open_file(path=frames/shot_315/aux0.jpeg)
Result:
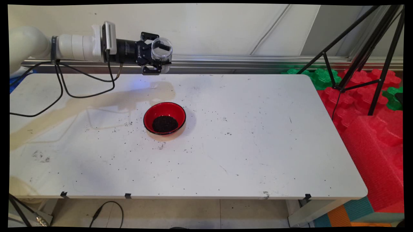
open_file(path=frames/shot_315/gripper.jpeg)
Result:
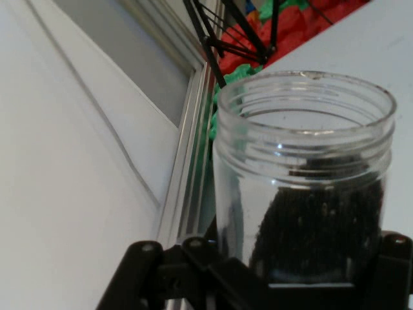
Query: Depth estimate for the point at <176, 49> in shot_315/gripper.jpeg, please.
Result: The camera is 1130 millimetres from the point at <176, 49> in shot_315/gripper.jpeg.
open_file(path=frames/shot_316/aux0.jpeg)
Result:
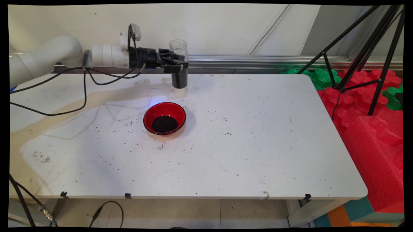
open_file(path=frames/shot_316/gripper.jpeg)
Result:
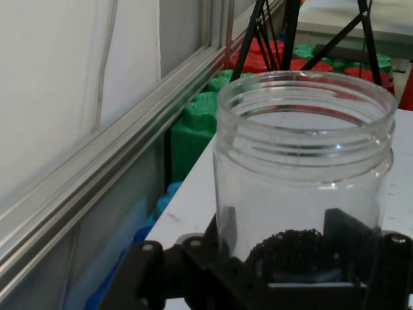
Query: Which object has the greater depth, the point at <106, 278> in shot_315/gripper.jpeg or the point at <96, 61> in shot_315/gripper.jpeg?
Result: The point at <96, 61> in shot_315/gripper.jpeg.
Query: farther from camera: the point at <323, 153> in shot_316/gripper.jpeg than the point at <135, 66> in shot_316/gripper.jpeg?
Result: No.
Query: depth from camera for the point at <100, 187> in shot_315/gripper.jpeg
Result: 684 millimetres.
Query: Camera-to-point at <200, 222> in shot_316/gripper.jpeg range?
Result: Depth: 441 millimetres.
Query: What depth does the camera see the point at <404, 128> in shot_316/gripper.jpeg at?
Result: I'd say 661 millimetres.
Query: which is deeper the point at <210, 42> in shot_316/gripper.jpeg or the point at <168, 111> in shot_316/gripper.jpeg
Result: The point at <210, 42> in shot_316/gripper.jpeg is the more distant one.
